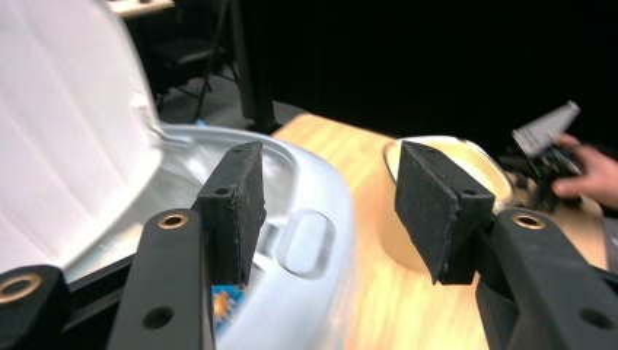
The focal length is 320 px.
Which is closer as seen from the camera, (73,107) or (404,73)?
(73,107)

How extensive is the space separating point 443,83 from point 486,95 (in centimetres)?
15.3

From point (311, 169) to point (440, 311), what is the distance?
297 mm

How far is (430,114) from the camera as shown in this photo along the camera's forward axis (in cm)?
127.6

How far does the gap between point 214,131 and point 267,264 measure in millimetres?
132

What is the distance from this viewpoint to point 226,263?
3.15 inches

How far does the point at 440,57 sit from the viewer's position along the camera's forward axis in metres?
1.135

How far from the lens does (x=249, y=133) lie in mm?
238

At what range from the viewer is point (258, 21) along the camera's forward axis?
58.51 inches

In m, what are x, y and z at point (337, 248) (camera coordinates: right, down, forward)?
(0.014, 0.038, 0.162)

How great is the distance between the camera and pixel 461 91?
3.777ft

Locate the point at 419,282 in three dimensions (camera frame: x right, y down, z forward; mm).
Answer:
(146, 142, 420)

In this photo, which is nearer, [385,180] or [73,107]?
[73,107]

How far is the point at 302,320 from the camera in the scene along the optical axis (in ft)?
0.434

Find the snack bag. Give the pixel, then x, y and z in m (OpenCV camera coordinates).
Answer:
(226, 301), at (-0.078, 0.118, 0.296)

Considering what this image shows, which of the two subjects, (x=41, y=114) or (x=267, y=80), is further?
(x=267, y=80)

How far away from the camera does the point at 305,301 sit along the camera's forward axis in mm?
138

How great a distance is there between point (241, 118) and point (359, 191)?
1669 millimetres
